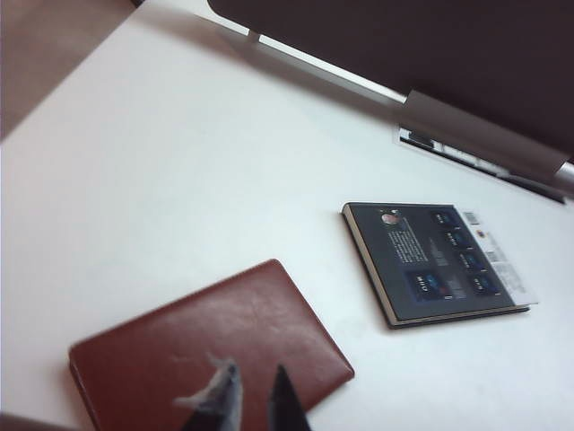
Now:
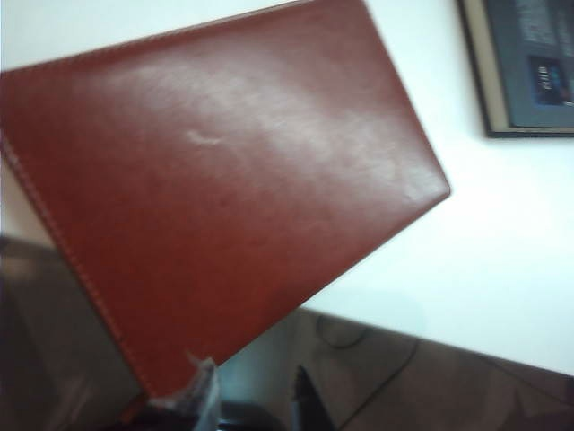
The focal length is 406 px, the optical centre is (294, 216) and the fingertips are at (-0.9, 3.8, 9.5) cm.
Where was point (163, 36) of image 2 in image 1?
[163, 306]
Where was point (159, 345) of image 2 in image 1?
out of view
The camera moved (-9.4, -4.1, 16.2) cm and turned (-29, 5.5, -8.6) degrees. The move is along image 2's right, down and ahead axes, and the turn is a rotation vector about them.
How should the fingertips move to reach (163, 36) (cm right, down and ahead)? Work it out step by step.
Same point in image 1: (163, 306)
Lens distortion: small
With the camera's turn undone = (163, 306) rotated by (29, -5.5, 8.6) degrees = (116, 70)
Disparity in x = 116 - 163 = -47 px
Pixels from centre = 116 - 294 = -178 px
Depth = (focal length * move right - pixels from centre * move ahead) / disparity = (406 * (-9.4) - (-178) * 16.2) / (-47) = (-3816.4 - (-2883.6)) / (-47) = -932.8 / (-47) = 19.8 cm
Right of the camera = (x - centre x) * depth / focal length = (163 - 294) * 19.8 / 406 = -6.4 cm
Down from the camera = (y - centre y) * depth / focal length = (36 - 216) * 19.8 / 406 = -8.8 cm
Offset = (right, down, depth) - fingertips = (-6.4, -8.8, 19.8) - (-0.9, 3.8, 9.5) = (-5.5, -12.6, 10.3) cm
Is that point where the fingertips would close? no
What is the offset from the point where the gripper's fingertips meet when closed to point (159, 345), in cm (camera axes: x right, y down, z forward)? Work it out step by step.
Same point in image 1: out of view, so can't triangulate
Depth by eye ~ 17.0 cm
Right of the camera = (x - centre x) * depth / focal length = (159 - 294) * 17.0 / 406 = -5.7 cm
Down from the camera = (y - centre y) * depth / focal length = (345 - 216) * 17.0 / 406 = 5.4 cm
Offset = (right, down, depth) - fingertips = (-5.7, 5.4, 17.0) - (-0.9, 3.8, 9.5) = (-4.8, 1.6, 7.5) cm
Is that point where the fingertips would close? no
